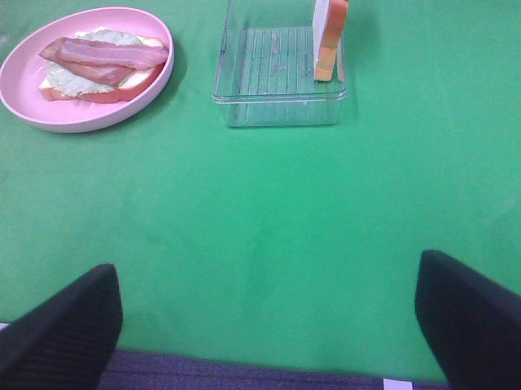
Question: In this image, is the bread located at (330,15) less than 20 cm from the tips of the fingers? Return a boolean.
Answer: False

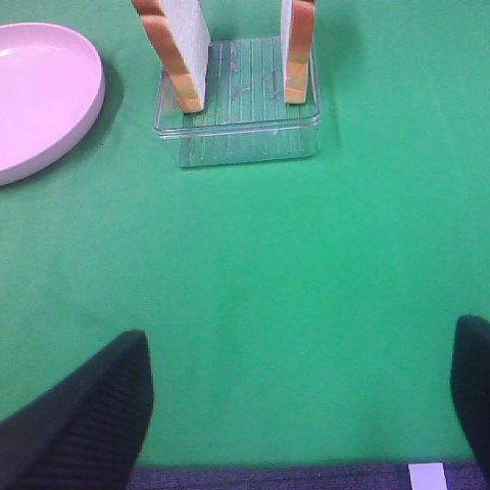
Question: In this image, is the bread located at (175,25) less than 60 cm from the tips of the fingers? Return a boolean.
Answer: True

